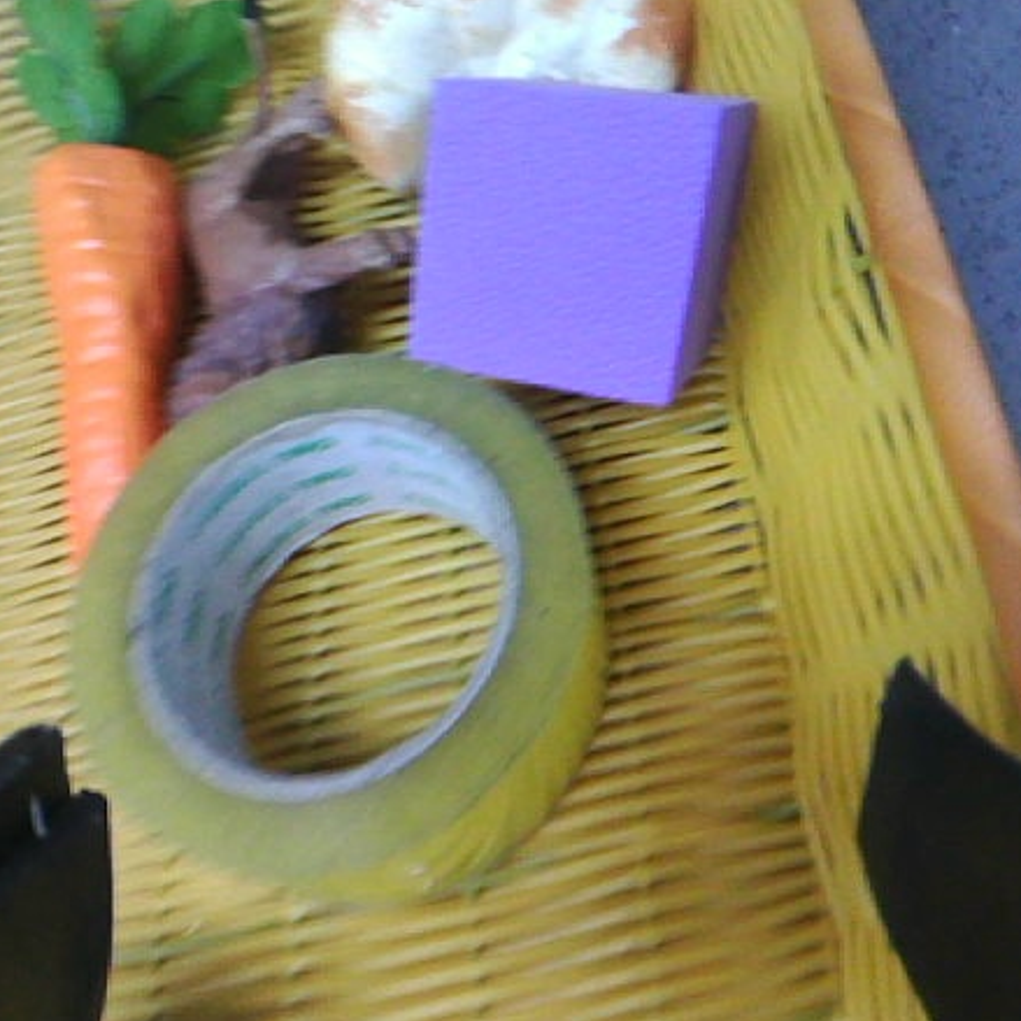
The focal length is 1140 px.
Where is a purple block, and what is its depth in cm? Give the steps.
Position in the image: (577, 236)
Opposite edges: (564, 392), (595, 86)
Apparent span = √((595 - 564)² + (392 - 86)²) = 308 px
Physical span ≈ 6.1 cm
Depth = focal length · physical span / apparent span = 1140 · 6.1 / 308 = 22.6 cm
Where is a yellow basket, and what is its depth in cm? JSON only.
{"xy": [880, 352], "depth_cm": 22.3}
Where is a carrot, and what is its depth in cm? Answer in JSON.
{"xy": [108, 305], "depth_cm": 29.8}
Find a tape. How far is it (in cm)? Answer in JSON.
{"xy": [340, 619], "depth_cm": 28.9}
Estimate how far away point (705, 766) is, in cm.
25.3
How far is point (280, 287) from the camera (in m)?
0.290
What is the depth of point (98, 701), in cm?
23.7
